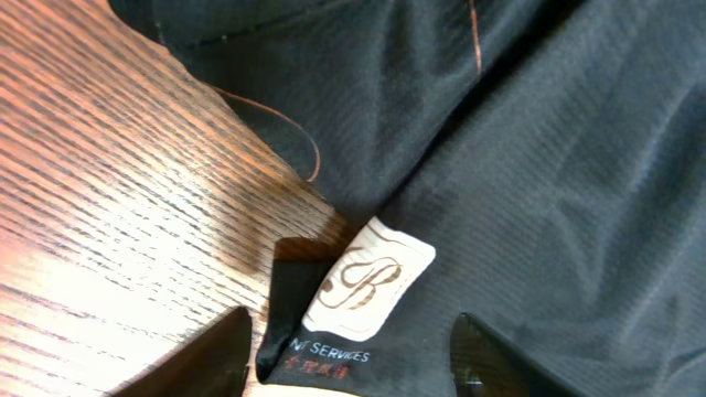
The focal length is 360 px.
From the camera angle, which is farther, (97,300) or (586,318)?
(586,318)

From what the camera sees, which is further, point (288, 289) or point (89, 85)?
point (288, 289)

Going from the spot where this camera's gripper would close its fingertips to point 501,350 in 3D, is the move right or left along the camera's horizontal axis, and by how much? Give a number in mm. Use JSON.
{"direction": "right", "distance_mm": 30}

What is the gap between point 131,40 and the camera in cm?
8.1

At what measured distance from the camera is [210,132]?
0.301ft

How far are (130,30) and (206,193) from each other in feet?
0.137

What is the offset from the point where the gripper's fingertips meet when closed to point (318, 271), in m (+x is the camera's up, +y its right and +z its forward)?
(0.012, -0.010, 0.011)

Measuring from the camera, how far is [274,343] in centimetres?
10.8

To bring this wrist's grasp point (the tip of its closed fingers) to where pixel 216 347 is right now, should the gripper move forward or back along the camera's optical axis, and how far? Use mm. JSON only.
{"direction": "back", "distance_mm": 25}

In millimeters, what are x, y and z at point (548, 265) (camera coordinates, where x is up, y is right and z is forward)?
(-22, 64, 117)

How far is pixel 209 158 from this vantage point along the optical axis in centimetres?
9.4

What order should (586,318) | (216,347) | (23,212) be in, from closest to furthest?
1. (216,347)
2. (23,212)
3. (586,318)

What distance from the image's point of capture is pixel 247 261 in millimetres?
107

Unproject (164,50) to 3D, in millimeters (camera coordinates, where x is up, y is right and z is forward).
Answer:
(35, -44, 84)

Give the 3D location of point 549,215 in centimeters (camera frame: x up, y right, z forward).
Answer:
(-0.5, 6.0, 10.9)

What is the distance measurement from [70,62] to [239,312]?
70 mm

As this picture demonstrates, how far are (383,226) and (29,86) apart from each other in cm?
9.0

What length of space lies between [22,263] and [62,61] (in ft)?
0.185

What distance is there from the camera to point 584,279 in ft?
0.408

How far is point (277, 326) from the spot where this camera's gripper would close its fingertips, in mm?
25

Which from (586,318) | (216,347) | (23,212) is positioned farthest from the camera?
(586,318)

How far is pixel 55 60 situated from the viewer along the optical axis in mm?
80

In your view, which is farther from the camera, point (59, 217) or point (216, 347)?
point (59, 217)

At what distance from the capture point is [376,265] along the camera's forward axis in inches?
3.85

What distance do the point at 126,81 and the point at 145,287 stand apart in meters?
0.058

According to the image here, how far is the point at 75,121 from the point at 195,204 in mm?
34

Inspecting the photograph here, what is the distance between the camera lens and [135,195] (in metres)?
0.095
